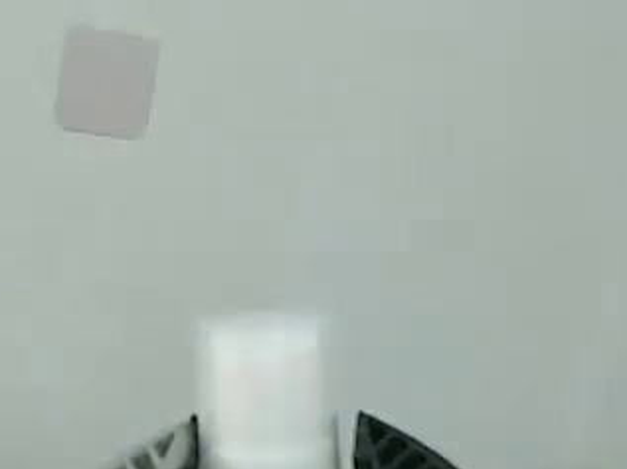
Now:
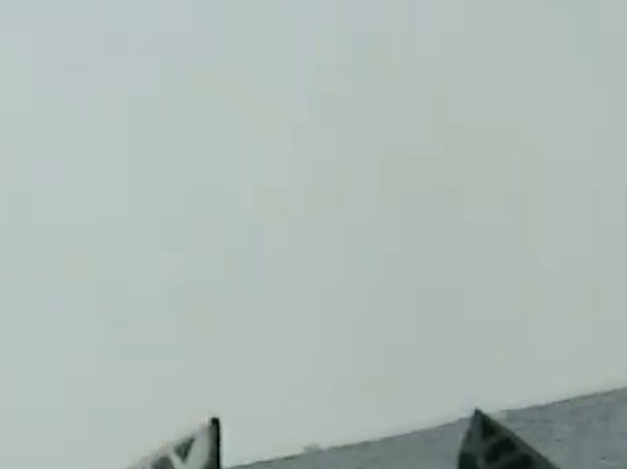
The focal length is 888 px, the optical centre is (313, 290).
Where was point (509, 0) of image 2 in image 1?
[297, 193]
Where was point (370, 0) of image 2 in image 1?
[166, 187]
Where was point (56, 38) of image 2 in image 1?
out of view
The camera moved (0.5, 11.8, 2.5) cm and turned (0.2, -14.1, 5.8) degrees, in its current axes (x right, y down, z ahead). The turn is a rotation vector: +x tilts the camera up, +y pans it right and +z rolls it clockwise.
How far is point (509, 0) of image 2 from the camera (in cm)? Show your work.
In image 1: (297, 193)
Lens distortion: small
With the camera's turn undone = (297, 193) rotated by (-0.2, 14.1, -5.8) degrees = (509, 185)
Parallax in y = 185 - 0 = 185 px
Pixels from centre = 185 - 290 = -105 px
Depth = (focal length * move down - pixels from centre * move ahead) / parallax = (888 * 11.8 - (-105) * 2.5) / 185 = (10478.4 - (-262.5)) / 185 = 10740.9 / 185 = 58.1 cm
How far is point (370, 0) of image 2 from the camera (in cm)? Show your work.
In image 1: (166, 187)
Lens distortion: small
With the camera's turn undone = (166, 187) rotated by (-0.2, 14.1, -5.8) degrees = (376, 195)
Parallax in y = 195 - 0 = 195 px
Pixels from centre = 195 - 290 = -95 px
Depth = (focal length * move down - pixels from centre * move ahead) / parallax = (888 * 11.8 - (-95) * 2.5) / 195 = (10478.4 - (-237.5)) / 195 = 10715.9 / 195 = 55.0 cm
